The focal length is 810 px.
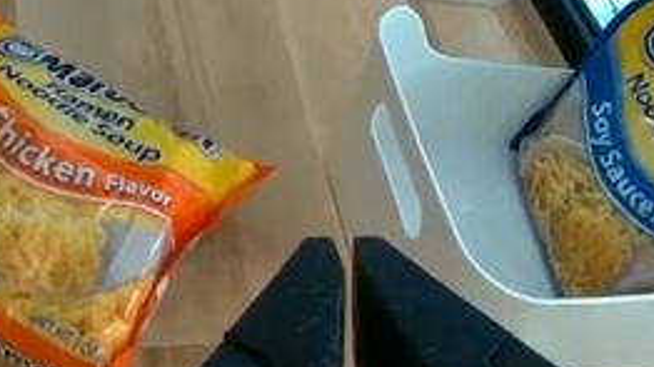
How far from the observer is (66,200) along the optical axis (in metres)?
0.266

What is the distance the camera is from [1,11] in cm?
36.0

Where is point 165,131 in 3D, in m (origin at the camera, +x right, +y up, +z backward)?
(-0.060, 0.020, -0.297)

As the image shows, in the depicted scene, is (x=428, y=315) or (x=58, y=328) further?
(x=58, y=328)

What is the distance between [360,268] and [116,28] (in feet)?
1.028

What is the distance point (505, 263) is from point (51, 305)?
0.204 m

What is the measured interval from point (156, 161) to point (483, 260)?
0.160m

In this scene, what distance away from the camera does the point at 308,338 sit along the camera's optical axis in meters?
0.076

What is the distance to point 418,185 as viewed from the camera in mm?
284

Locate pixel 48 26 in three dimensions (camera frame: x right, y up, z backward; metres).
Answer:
(-0.130, 0.073, -0.366)

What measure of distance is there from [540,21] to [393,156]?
240mm

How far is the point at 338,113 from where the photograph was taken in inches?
15.68

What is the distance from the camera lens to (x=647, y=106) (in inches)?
13.66

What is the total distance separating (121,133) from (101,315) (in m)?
0.069

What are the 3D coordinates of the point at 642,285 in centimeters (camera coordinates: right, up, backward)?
(12.4, -4.0, -33.1)

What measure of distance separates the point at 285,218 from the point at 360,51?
0.419 ft

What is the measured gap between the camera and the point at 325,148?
1.251 ft

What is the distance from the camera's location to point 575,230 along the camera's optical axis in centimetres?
35.9

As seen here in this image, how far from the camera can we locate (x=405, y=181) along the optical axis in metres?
0.309
